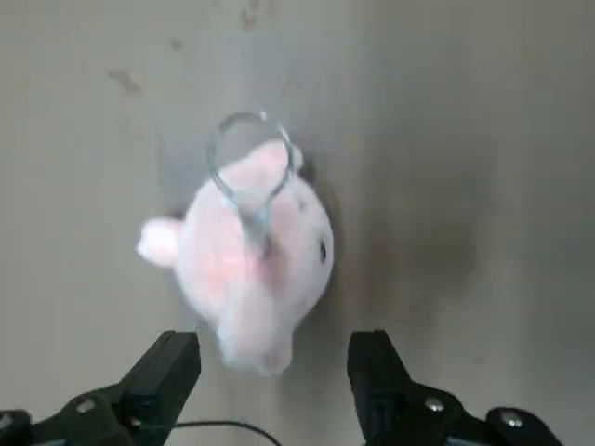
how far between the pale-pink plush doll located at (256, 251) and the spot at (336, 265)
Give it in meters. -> 0.083 m
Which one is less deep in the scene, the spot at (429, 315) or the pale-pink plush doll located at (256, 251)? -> The pale-pink plush doll located at (256, 251) is nearer the lens.
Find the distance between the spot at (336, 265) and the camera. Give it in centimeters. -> About 20.8 cm from the camera.
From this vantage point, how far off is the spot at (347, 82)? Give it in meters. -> 0.196 m or so.
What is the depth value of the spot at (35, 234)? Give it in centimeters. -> Looks like 21.8 cm.
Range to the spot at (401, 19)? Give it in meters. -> I'd say 0.190 m.
